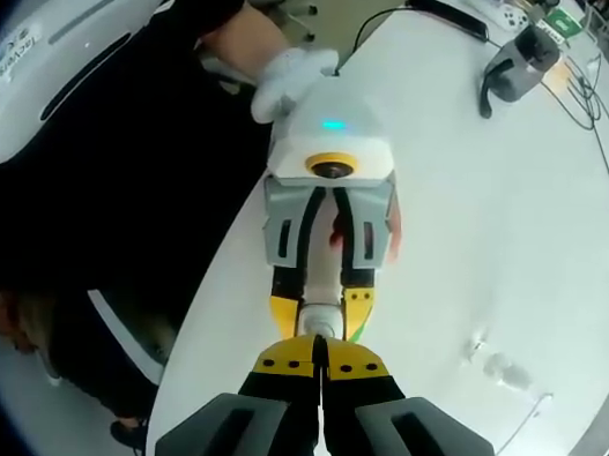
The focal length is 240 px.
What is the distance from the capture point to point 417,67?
251mm

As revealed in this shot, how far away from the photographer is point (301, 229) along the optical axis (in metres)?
0.17

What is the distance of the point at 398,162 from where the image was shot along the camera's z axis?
0.24m

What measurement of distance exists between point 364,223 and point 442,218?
0.422ft

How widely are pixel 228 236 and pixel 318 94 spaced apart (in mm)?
173

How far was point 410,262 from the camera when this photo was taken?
0.23 m

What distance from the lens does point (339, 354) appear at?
0.09 m

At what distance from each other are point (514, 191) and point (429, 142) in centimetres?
14.2

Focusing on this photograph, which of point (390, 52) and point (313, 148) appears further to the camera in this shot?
point (390, 52)

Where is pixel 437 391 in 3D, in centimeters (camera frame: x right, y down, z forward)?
(15.5, 20.4, 21.7)

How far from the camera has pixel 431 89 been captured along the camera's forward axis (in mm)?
248

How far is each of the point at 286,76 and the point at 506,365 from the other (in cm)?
31.2

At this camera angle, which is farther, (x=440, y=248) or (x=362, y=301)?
(x=440, y=248)

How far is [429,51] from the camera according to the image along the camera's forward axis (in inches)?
9.96

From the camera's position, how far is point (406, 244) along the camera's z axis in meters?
0.23

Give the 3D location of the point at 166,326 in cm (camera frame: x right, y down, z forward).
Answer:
(-20.9, 14.7, 30.5)

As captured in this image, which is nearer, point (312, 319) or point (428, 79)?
point (312, 319)

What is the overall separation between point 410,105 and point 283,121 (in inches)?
8.25

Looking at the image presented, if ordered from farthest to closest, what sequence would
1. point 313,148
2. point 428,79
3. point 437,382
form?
point 428,79 > point 437,382 > point 313,148

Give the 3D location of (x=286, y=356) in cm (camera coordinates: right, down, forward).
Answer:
(-0.9, 5.2, 9.0)

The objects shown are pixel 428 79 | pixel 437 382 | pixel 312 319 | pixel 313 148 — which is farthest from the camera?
pixel 428 79

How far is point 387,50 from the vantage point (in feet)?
0.84

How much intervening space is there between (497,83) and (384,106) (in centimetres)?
19.3
